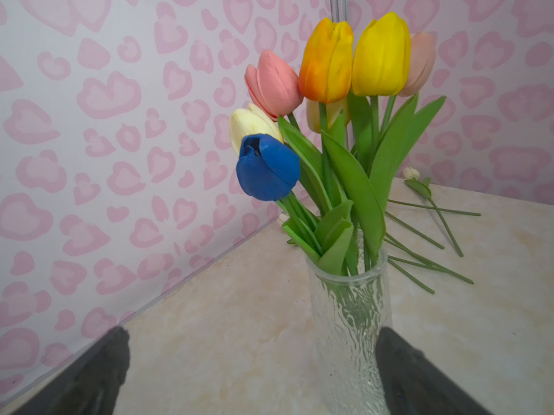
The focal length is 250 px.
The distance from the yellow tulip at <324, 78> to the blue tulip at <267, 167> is 67mm.
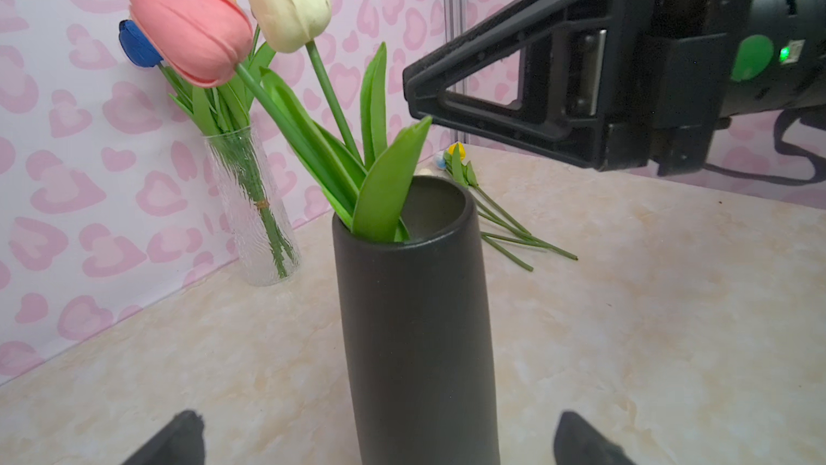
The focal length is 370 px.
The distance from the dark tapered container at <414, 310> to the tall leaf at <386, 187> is 52mm.
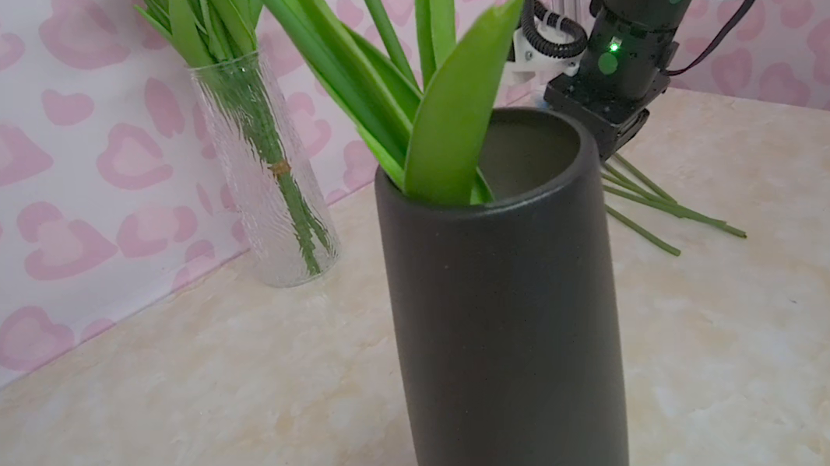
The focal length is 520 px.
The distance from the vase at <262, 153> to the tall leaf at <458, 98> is 376mm.
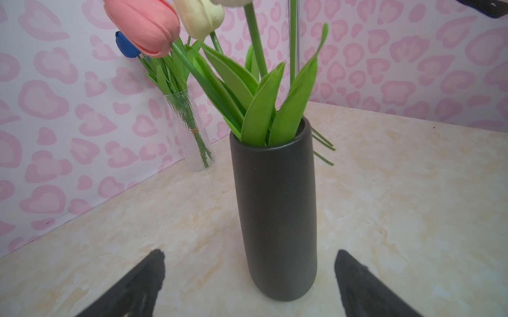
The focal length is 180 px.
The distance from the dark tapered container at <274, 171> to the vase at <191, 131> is 368mm.
